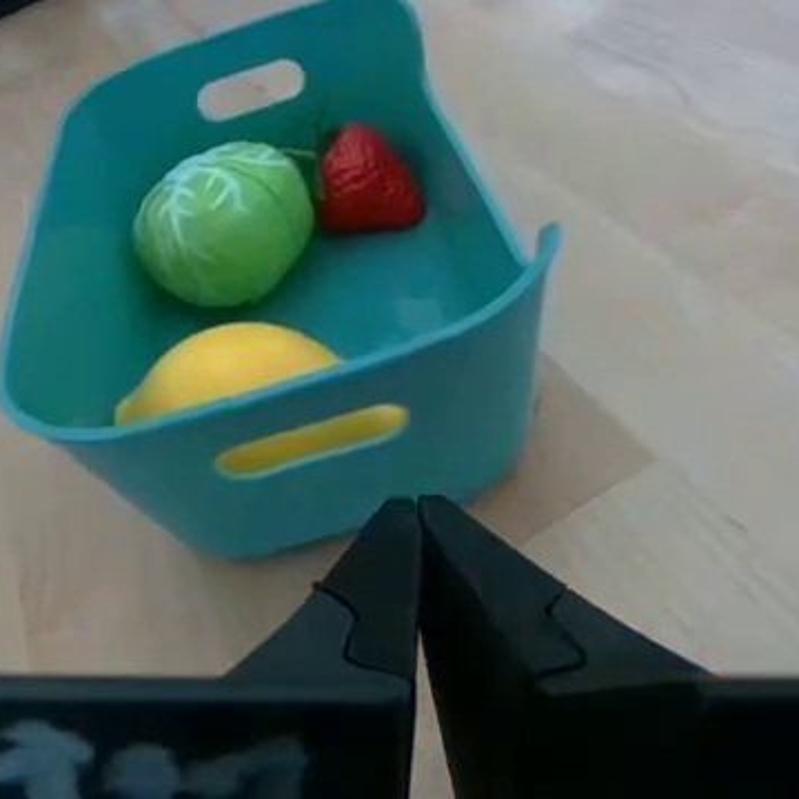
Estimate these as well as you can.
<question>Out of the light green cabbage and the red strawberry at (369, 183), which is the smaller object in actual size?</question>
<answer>The red strawberry.</answer>
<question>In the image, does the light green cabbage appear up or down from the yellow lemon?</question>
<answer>Up.</answer>
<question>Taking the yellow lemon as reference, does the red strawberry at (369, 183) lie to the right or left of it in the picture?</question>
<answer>Right.</answer>
